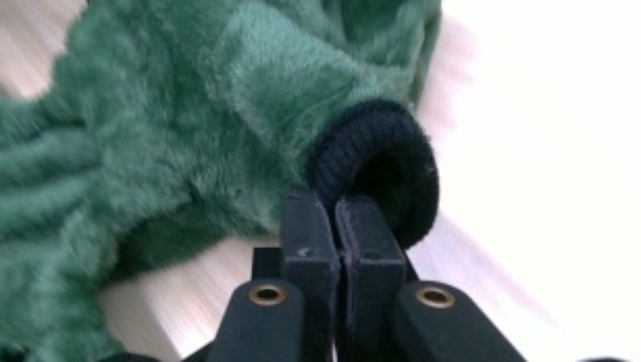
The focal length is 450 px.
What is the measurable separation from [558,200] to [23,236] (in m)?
0.200

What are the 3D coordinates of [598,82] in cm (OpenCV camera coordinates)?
(13.0, -4.7, 22.7)

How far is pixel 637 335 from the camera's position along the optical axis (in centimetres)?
16.0

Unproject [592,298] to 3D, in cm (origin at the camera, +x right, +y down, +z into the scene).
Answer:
(9.5, 4.1, 16.6)

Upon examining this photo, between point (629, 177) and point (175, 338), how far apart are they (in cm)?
18.9

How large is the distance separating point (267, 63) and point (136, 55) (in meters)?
0.066

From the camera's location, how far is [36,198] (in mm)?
151

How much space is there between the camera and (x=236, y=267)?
0.548ft

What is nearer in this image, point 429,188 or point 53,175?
point 429,188

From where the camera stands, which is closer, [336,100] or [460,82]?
[336,100]

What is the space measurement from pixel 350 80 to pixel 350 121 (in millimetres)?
11

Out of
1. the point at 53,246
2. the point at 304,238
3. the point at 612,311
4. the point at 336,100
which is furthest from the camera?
the point at 612,311

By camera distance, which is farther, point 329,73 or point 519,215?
point 519,215

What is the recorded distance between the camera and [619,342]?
0.158 meters

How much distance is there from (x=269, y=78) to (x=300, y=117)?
0.038ft

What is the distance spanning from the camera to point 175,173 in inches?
5.49

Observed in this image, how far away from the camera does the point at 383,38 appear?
0.187 meters

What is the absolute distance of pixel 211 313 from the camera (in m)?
0.157

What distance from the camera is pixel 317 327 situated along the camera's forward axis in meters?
0.074

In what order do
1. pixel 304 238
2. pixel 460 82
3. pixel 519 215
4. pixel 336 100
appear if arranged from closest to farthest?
pixel 304 238 < pixel 336 100 < pixel 519 215 < pixel 460 82

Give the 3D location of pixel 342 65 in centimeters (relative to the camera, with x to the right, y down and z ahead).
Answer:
(0.5, -2.6, 10.2)

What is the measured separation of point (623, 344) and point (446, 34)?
0.161 metres

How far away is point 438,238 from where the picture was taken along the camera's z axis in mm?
177
